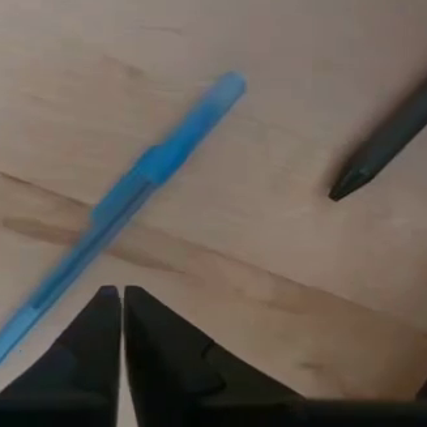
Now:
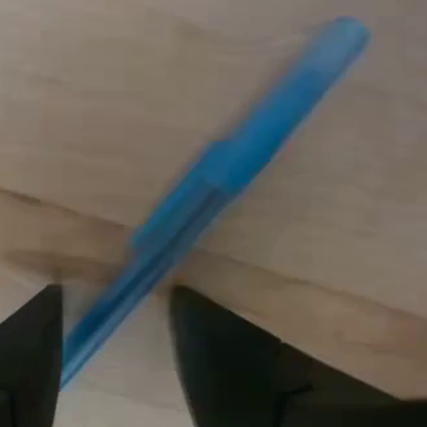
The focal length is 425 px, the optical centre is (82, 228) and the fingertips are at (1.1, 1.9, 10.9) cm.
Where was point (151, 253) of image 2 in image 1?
[103, 225]
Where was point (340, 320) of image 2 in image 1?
[240, 281]
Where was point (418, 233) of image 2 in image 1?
[290, 219]
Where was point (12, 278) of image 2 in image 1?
[5, 239]
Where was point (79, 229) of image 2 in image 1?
[54, 205]
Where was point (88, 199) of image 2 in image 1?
[61, 183]
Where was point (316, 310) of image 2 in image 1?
[223, 272]
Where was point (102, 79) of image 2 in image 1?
[72, 99]
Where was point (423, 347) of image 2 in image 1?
[301, 305]
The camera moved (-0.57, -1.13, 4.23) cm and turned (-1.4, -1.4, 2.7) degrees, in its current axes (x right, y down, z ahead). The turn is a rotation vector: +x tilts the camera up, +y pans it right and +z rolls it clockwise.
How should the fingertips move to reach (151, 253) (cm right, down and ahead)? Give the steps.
Same point in image 1: (103, 225)
Lens distortion: small
Without the rotation = (103, 225) rotated by (1.4, 1.4, -2.7) degrees = (113, 213)
Disparity in y = 213 - 253 = -40 px
Pixels from centre = 213 - 228 = -15 px
Depth = (focal length * move down - pixels from centre * move ahead) / disparity = (425 * (-1.13) - (-15) * 4.23) / (-40) = (-480.25 - (-63.45)) / (-40) = -416.8 / (-40) = 10.4 cm
Right of the camera = (x - centre x) * depth / focal length = (151 - 82) * 10.4 / 425 = 1.7 cm
Down from the camera = (y - centre y) * depth / focal length = (253 - 228) * 10.4 / 425 = 0.6 cm
From the fingertips = (right, down, depth) - fingertips = (1.7, 0.6, 10.4) - (1.1, 1.9, 10.9) = (0.6, -1.3, -0.5) cm
Between the fingers? maybe
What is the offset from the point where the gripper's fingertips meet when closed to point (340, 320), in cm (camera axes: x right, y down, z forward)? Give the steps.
Same point in image 1: (240, 281)
Lens distortion: small
Without the rotation = (240, 281) rotated by (1.4, 1.4, -2.7) degrees = (254, 263)
Disparity in x = 254 - 340 = -86 px
Pixels from centre = 254 - 82 = 172 px
Depth = (focal length * move right - pixels from centre * move ahead) / disparity = (425 * (-0.57) - 172 * 4.23) / (-86) = (-242.25 - 727.56) / (-86) = -969.81 / (-86) = 11.3 cm
Right of the camera = (x - centre x) * depth / focal length = (340 - 82) * 11.3 / 425 = 6.9 cm
Down from the camera = (y - centre y) * depth / focal length = (320 - 228) * 11.3 / 425 = 2.4 cm
From the fingertips = (right, down, depth) - fingertips = (6.9, 2.4, 11.3) - (1.1, 1.9, 10.9) = (5.8, 0.5, 0.4) cm
Between the fingers? no
